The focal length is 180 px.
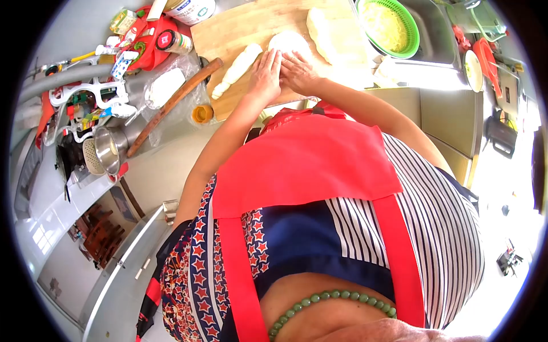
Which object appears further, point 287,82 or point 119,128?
point 119,128

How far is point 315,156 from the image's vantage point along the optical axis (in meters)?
0.187

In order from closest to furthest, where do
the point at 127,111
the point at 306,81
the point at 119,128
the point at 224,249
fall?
the point at 224,249 → the point at 306,81 → the point at 127,111 → the point at 119,128

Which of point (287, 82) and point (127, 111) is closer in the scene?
point (287, 82)

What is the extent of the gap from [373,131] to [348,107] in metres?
0.156

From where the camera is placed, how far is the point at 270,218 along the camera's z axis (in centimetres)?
15.7

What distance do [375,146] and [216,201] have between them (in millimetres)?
196

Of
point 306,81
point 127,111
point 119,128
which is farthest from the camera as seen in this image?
point 119,128

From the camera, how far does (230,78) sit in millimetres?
426

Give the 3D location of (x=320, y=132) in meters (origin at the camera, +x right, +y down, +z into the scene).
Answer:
(0.054, -0.049, 0.218)

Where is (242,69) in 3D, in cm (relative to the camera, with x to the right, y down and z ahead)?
(-9.7, -27.7, 41.5)

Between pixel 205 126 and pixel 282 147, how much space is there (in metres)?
0.414

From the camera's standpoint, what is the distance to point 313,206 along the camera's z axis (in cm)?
15.6

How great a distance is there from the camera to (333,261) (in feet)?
0.381

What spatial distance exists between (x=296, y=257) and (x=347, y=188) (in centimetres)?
7.6

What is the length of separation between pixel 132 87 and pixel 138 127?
189mm

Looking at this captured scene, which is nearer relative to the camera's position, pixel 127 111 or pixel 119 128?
pixel 127 111

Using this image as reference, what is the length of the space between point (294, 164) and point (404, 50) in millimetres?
789

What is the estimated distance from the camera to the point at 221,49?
1.350ft

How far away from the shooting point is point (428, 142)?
0.192 metres

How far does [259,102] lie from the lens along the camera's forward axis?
375 mm

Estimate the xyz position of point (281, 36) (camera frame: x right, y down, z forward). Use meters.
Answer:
(0.008, -0.370, 0.383)

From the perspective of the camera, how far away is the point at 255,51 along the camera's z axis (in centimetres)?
39.8
